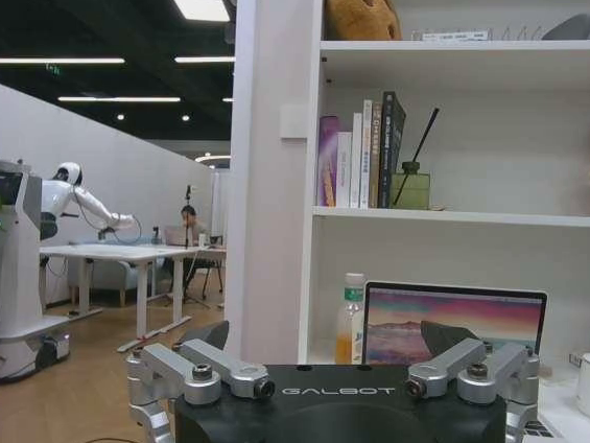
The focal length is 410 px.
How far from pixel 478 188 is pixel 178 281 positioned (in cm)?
316.0

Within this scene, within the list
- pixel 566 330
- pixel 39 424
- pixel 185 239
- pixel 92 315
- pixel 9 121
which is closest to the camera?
pixel 566 330

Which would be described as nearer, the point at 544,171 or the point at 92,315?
the point at 544,171

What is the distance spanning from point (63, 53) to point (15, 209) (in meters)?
4.105

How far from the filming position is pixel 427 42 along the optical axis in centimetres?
83.7

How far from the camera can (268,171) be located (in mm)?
1129

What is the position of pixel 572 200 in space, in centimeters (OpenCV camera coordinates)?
(69.6, -5.4, 101.2)

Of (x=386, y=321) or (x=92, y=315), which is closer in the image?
(x=386, y=321)

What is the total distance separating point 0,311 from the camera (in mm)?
2417

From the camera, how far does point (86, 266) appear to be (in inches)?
150.62

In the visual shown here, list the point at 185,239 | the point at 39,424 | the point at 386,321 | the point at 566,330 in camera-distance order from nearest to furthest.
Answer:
the point at 386,321, the point at 566,330, the point at 39,424, the point at 185,239

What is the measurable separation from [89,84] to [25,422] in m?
5.122

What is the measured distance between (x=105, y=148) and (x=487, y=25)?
4.537 metres

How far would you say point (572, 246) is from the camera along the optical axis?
39.69 inches

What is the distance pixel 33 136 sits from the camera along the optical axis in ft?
12.429

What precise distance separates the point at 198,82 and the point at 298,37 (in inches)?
204.64

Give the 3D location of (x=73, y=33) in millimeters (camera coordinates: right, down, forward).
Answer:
(-2889, -2446, 5481)

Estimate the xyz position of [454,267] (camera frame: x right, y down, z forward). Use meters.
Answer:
(0.413, 0.120, 1.051)

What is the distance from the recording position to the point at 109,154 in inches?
187.70

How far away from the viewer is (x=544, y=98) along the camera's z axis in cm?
102.1

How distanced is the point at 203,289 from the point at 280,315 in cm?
428.0

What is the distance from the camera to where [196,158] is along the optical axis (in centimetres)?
632.3

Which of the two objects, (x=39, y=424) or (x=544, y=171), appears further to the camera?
(x=39, y=424)
